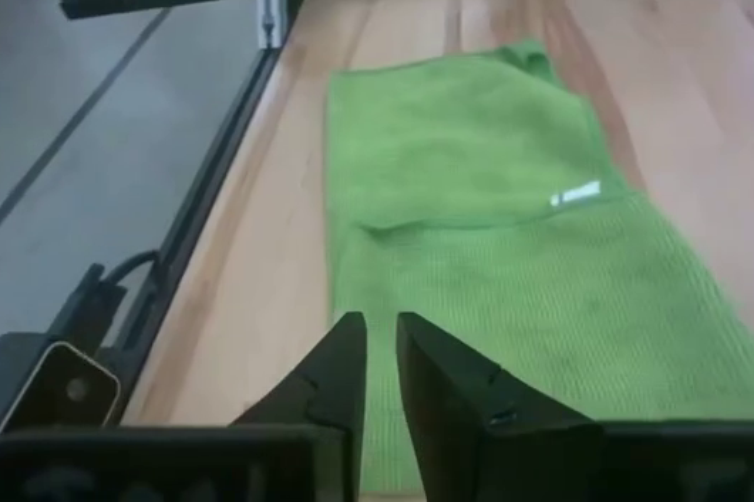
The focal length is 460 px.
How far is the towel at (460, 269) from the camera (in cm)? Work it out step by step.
True size ≈ 16.5 cm
Endpoints: (330, 291), (677, 233)
Size in pixels = √((677 - 330)² + (291 - 233)²) = 352 px
Distance = focal length · true size / size in pixels = 460 · 16.5 / 352 = 21.6 cm
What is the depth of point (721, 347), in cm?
17.8
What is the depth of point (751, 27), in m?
0.297
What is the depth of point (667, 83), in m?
0.279
